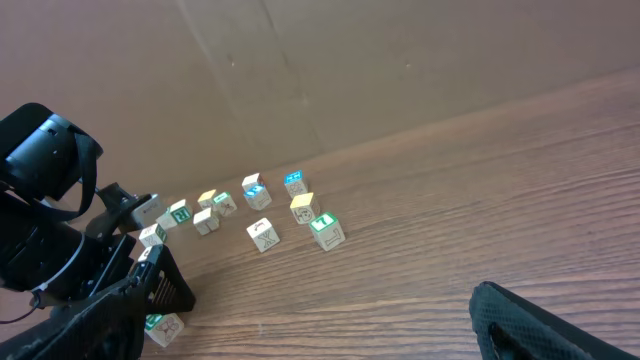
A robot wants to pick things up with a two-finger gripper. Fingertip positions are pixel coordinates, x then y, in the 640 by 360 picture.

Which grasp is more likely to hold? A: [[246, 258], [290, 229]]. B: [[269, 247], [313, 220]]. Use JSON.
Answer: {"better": "A", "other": "finger_hits_object"}

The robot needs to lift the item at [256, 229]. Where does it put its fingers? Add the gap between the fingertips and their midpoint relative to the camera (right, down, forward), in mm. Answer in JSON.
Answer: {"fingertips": [[250, 250], [282, 230]], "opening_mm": 51, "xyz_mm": [-70, 85, 450]}

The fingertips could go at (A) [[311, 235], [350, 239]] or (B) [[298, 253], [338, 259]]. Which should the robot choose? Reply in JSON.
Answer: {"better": "A", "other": "misses"}

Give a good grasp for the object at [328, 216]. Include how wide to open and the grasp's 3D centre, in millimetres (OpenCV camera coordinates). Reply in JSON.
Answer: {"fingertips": [[306, 248], [352, 225]], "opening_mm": 64, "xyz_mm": [16, 72, 402]}

